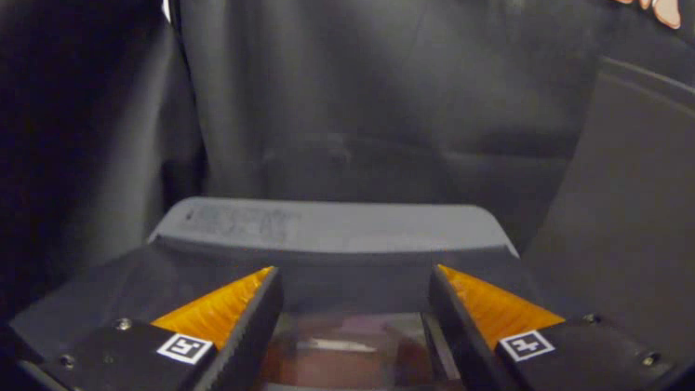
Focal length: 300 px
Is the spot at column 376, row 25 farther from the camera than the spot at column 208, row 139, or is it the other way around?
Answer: spot at column 208, row 139
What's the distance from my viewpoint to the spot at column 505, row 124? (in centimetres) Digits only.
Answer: 31.3
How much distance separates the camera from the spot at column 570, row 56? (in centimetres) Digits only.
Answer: 24.2
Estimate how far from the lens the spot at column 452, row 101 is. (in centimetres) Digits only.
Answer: 30.5
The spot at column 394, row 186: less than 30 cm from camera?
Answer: no
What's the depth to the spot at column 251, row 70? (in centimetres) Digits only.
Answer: 29.8
